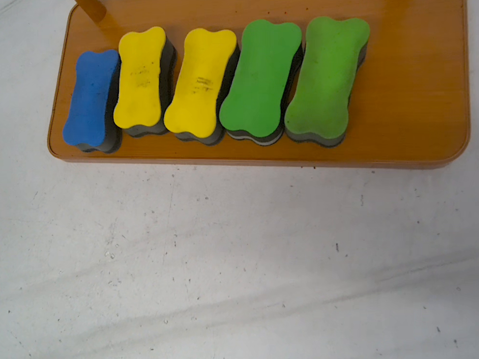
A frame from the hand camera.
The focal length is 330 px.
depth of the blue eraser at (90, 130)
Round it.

24 cm

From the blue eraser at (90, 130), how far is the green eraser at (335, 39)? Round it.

17 cm

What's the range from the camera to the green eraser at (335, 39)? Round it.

19 cm

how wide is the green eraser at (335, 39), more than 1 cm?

yes

